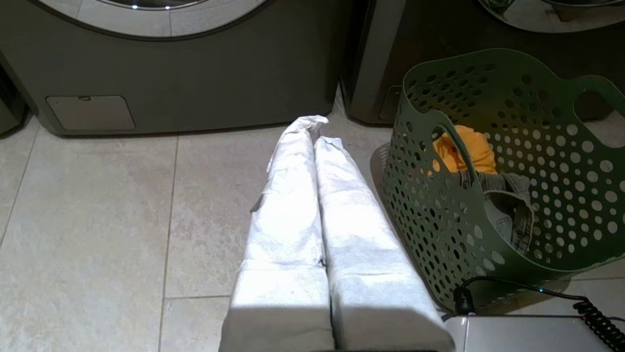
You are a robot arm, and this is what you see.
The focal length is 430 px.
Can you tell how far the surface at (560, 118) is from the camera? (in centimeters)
75.0cm
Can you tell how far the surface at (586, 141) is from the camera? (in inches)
28.1in
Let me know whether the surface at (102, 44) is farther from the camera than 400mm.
yes
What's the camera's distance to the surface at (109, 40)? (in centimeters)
72.3cm
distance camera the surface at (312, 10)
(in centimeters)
75.9cm
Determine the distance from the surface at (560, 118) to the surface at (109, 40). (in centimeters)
78.9cm
